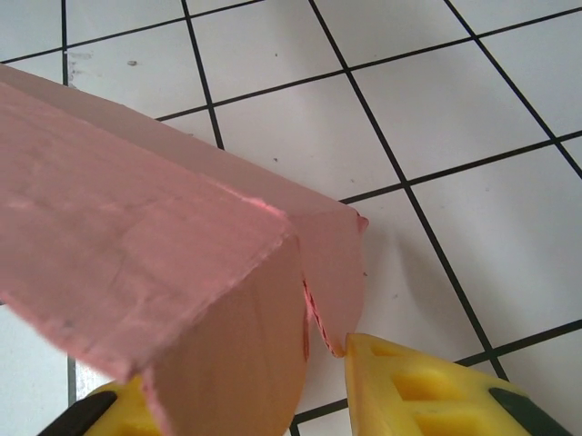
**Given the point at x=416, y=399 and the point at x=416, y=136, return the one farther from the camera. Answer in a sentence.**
Of the two, the point at x=416, y=399 and the point at x=416, y=136, the farther is the point at x=416, y=136.

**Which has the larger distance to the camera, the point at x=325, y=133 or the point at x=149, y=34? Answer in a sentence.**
Of the point at x=325, y=133 and the point at x=149, y=34, the more remote from the camera is the point at x=149, y=34.

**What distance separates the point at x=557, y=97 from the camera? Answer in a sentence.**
The point at x=557, y=97 appears at a camera distance of 0.235 metres.

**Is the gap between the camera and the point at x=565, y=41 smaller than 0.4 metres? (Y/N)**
Y

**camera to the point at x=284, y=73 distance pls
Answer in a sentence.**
The point at x=284, y=73 lies at roughly 0.258 metres from the camera.

